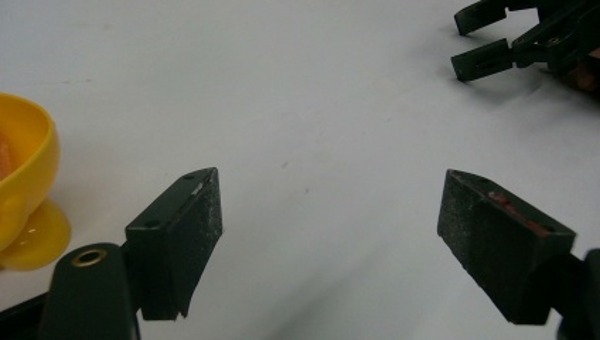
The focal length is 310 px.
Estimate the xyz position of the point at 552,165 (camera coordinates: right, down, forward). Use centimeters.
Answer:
(17.5, -0.4, 21.2)

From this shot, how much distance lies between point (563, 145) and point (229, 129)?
9.54 inches

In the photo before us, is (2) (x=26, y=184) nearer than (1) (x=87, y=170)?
Yes

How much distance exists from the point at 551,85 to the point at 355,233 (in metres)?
0.24

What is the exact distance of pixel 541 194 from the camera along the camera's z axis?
0.20 meters

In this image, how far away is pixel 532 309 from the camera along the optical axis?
0.07m

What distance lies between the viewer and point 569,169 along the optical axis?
0.21 metres

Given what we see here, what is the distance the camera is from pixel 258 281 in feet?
0.48

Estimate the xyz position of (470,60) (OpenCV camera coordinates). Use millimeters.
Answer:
(134, -87, 241)

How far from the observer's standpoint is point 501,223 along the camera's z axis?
7.3 cm

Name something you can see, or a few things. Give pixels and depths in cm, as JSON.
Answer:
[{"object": "yellow plastic bowl", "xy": [21, 170], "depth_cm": 10.5}]

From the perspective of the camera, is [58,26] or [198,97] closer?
[198,97]

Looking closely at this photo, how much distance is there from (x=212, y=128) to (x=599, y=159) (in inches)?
10.78

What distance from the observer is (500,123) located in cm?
23.2

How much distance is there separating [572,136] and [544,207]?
0.278ft

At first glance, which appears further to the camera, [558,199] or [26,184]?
[558,199]

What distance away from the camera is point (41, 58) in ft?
0.73

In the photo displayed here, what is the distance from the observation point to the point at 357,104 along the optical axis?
0.749 feet
